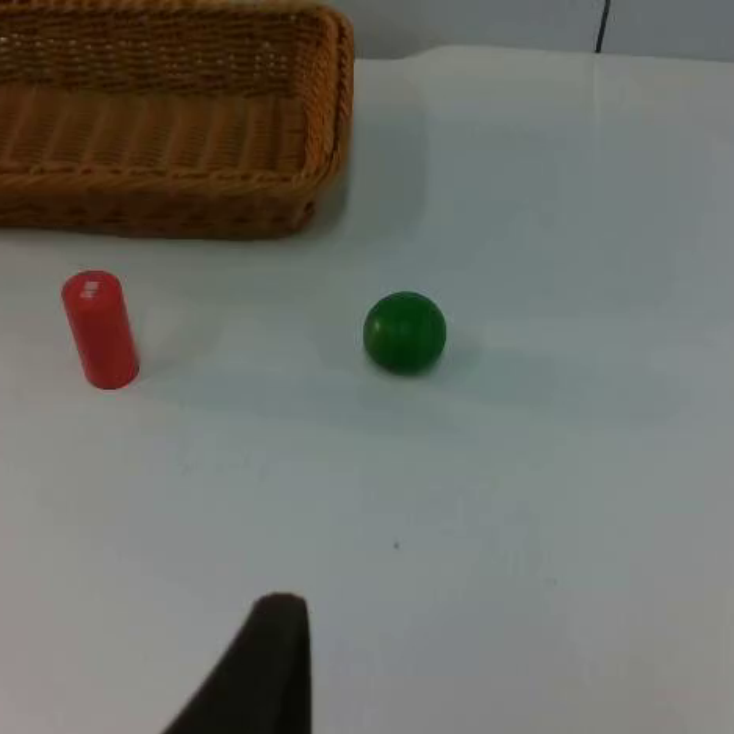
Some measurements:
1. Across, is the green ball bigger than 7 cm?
no
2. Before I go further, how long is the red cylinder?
Around 6.7 cm, longest side.
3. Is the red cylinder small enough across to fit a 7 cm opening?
yes
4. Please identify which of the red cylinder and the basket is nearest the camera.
It looks like the red cylinder is nearer.
